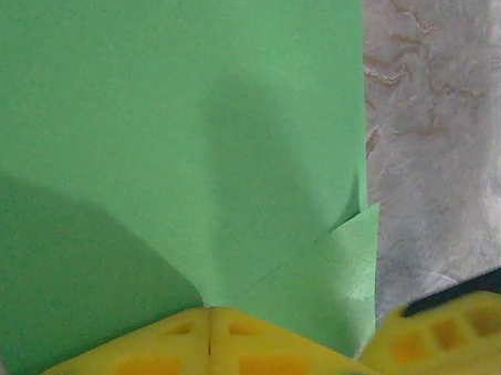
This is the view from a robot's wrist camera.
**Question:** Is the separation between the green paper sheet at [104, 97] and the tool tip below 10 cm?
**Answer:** yes

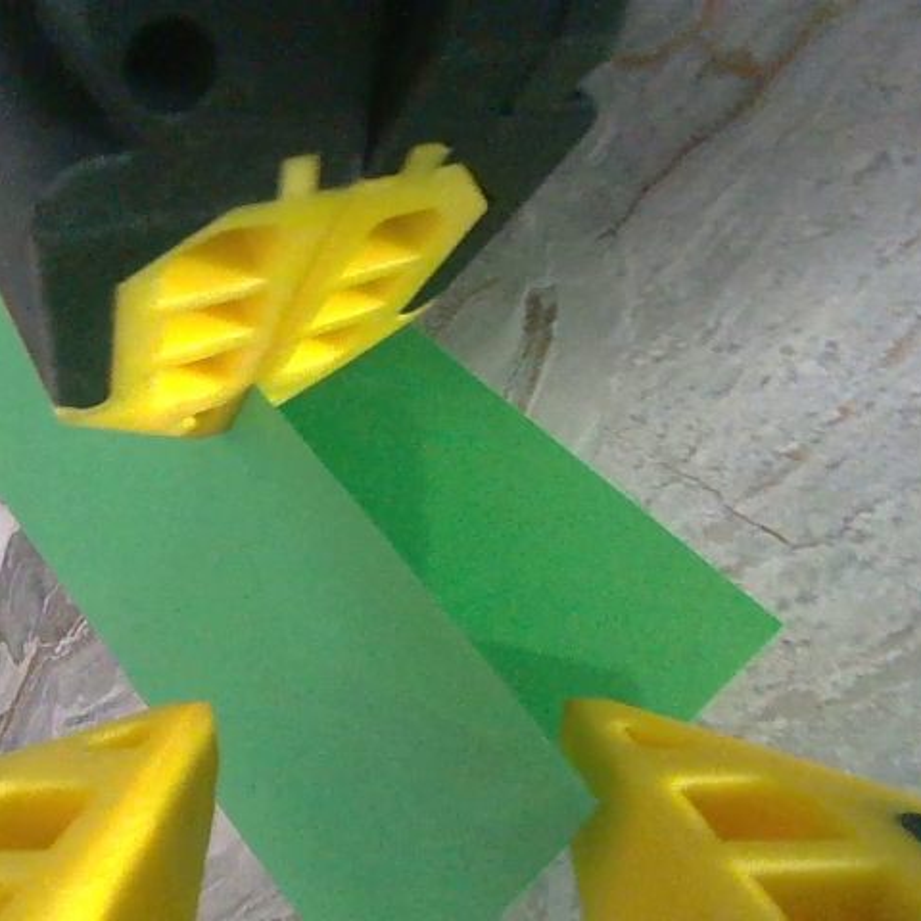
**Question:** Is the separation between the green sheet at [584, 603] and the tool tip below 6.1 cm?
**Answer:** yes

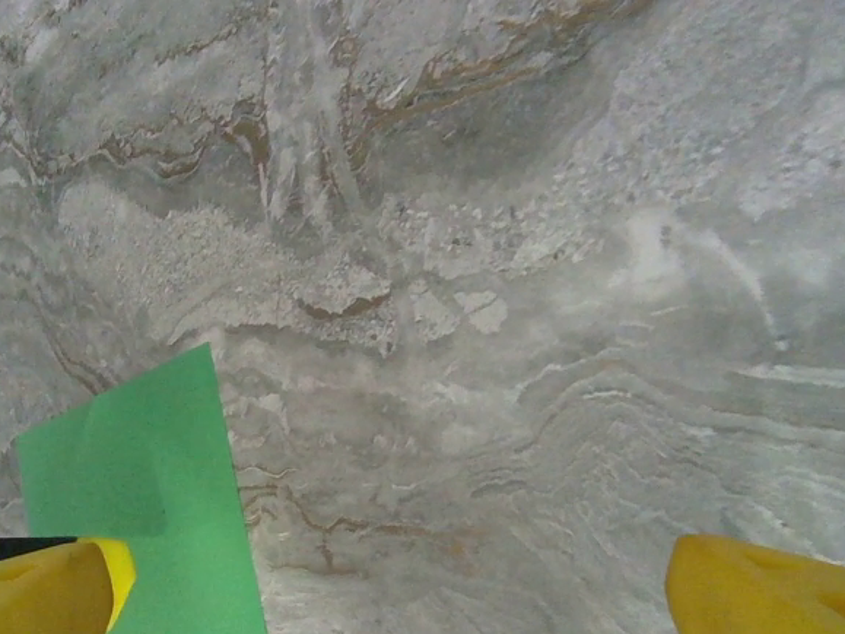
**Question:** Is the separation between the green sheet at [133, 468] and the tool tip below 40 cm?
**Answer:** yes

